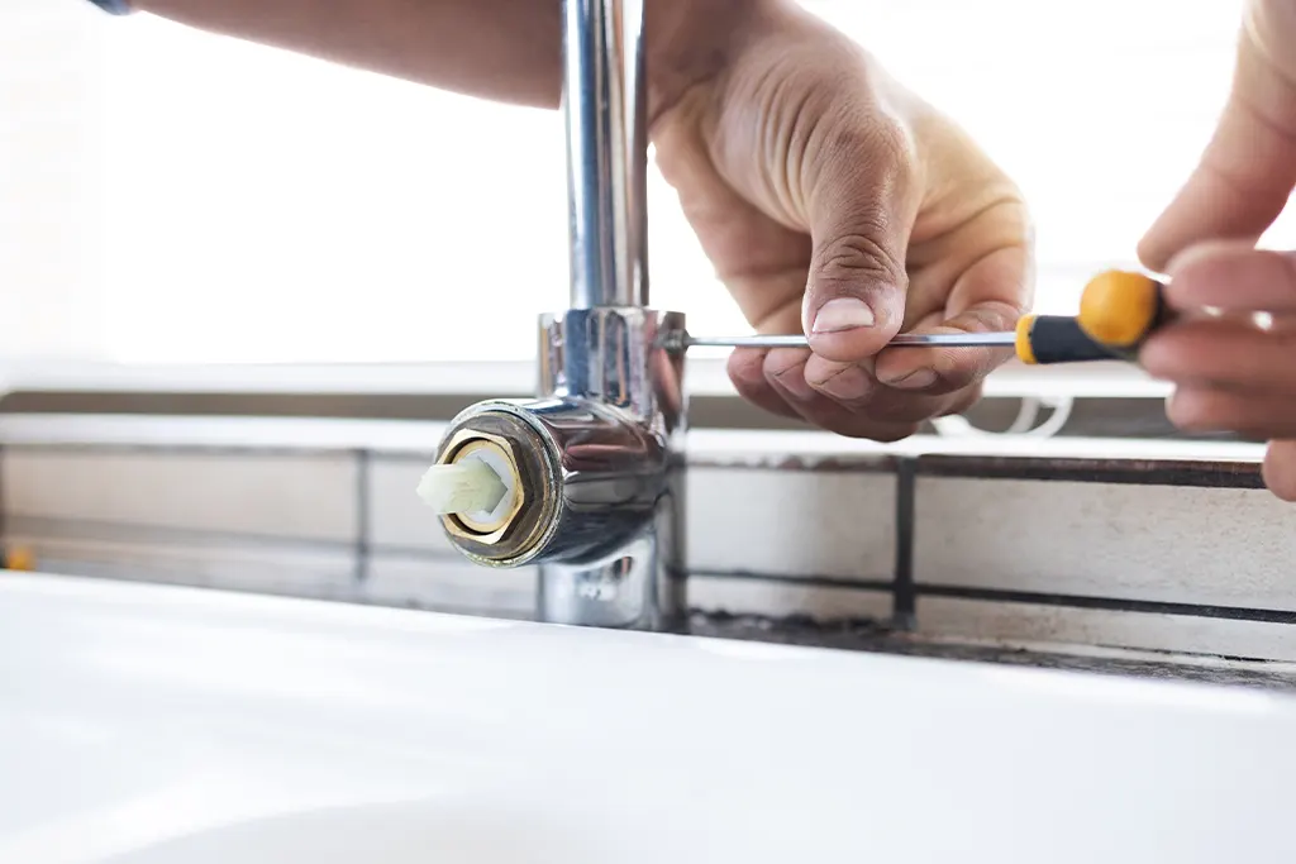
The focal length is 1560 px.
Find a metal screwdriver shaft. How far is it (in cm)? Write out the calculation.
Position in the image: (805, 342)
Edge pixels: (667, 342), (1015, 339)
Apparent span = sqrt((1015 - 667)**2 + (342 - 339)**2) = 348 px
Real span ~ 9.3 cm
Depth = focal length * real span / apparent span = 1560 * 9.3 / 348 = 41.7 cm
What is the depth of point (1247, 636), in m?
0.449
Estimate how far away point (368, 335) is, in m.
0.678
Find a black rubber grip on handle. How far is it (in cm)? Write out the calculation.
Position in the image: (1063, 340)
Edge pixels: (1029, 332), (1115, 357)
Apparent span = sqrt((1115 - 1029)**2 + (357 - 332)**2) = 90 px
Real span ~ 2.1 cm
Depth = focal length * real span / apparent span = 1560 * 2.1 / 90 = 36.4 cm
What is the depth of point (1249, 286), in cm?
33.5
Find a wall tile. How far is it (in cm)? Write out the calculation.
Position in the image: (715, 521)
Edge pixels: (373, 505), (895, 525)
Apparent span = sqrt((895 - 373)**2 + (525 - 505)**2) = 522 px
Real span ~ 17.5 cm
Depth = focal length * real span / apparent span = 1560 * 17.5 / 522 = 52.3 cm
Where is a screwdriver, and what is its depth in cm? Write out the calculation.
Position in the image: (1034, 337)
Edge pixels: (668, 348), (1167, 318)
Apparent span = sqrt((1167 - 668)**2 + (348 - 318)**2) = 500 px
Real span ~ 11.0 cm
Depth = focal length * real span / apparent span = 1560 * 11.0 / 500 = 34.3 cm
